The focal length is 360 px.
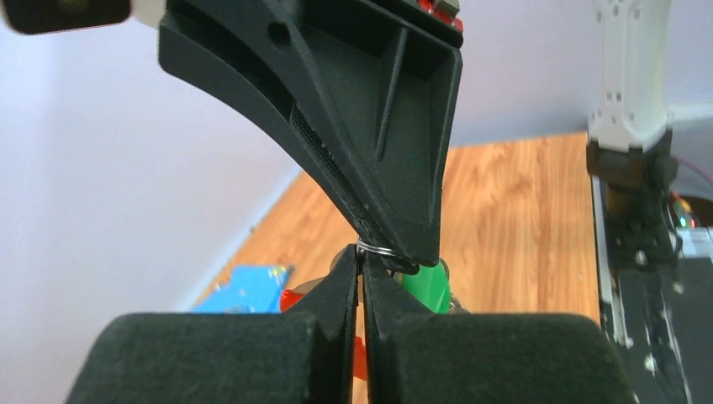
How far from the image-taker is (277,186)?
1005 mm

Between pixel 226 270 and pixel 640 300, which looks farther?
pixel 226 270

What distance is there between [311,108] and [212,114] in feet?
2.664

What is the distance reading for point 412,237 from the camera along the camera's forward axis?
0.111 m

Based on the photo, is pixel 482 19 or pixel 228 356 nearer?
pixel 228 356

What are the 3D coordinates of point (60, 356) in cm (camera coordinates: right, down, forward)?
(-48.4, 24.0, 57.3)

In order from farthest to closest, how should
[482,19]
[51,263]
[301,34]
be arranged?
1. [482,19]
2. [51,263]
3. [301,34]

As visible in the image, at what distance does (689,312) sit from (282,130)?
0.495 meters

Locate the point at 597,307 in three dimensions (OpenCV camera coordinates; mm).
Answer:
(288, 125, 442)

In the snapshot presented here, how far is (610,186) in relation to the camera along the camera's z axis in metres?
0.485

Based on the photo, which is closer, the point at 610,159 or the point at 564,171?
the point at 610,159

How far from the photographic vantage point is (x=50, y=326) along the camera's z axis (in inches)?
22.24

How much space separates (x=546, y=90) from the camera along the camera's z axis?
2.450 ft

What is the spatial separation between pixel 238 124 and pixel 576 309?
31.42 inches

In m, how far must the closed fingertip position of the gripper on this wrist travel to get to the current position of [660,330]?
0.427

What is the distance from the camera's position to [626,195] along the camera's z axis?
473 millimetres

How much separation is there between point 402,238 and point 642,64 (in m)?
0.406

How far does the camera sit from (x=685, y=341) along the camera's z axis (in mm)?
377

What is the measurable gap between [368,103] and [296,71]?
0.090 feet

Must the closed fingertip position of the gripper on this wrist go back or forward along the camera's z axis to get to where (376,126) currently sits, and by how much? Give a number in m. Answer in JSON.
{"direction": "back", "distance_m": 0.026}

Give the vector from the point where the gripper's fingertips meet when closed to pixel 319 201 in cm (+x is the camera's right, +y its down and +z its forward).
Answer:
(-10.6, -2.9, 73.5)

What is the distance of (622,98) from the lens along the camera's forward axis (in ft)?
1.285

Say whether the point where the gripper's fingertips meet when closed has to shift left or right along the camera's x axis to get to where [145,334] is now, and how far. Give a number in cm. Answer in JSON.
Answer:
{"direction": "left", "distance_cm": 2.0}

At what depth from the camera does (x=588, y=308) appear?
1.457ft

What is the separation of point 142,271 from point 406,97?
2.377 ft

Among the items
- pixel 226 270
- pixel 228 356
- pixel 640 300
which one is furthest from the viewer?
pixel 226 270

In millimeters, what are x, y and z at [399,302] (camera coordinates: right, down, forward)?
(9, 24, 89)
